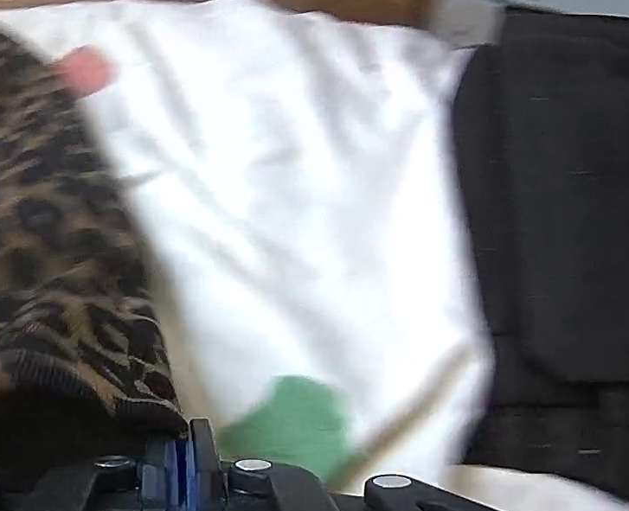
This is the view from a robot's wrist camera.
Query: Can you tell how far the spot at [439, 42] is from the camera? Tell me briefly.
Result: Roughly 38.3 cm.
Query: For the spot at [191, 201] and the spot at [338, 433], whose distance to the camera is larger? Answer in a sentence.
Result: That would be the spot at [191, 201].
Query: How far off is the spot at [231, 273] from whoever took this picture? Answer in a sentence.
Result: It's 25.2 cm away.
Query: Find how much deeper the spot at [279, 275] is than the spot at [293, 505] in this image. Tell me briefly.
Result: Looks like 17.2 cm.
